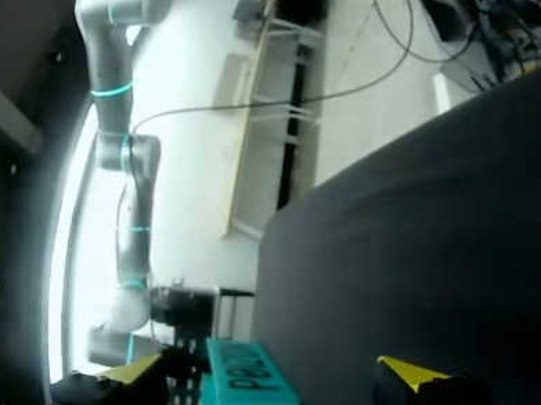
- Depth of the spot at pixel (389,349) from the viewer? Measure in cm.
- 27.8 cm
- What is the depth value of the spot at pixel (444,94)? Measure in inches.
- 46.6 in
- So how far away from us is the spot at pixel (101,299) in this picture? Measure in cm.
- 274.3 cm
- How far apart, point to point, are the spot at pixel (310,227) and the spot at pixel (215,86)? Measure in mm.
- 3449 mm
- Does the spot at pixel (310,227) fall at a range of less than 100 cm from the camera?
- yes
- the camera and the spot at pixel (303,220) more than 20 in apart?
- yes
